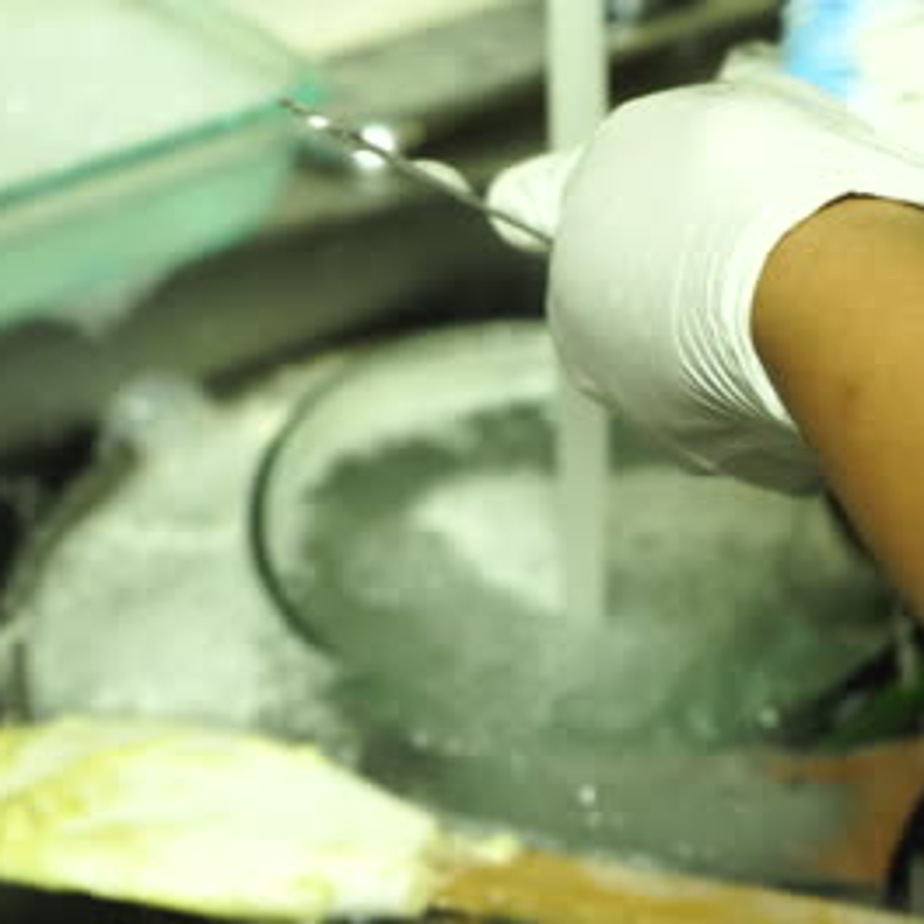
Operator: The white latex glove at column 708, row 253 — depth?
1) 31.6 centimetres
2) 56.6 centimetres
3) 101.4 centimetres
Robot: 2)
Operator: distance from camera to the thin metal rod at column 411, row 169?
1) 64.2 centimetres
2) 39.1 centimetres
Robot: 1)
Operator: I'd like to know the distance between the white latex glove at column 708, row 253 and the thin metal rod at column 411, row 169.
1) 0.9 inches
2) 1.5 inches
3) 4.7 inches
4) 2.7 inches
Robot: 3)
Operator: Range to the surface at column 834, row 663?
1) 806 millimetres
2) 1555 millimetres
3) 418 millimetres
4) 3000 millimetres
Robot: 1)
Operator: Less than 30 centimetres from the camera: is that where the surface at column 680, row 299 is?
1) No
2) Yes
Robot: 1)
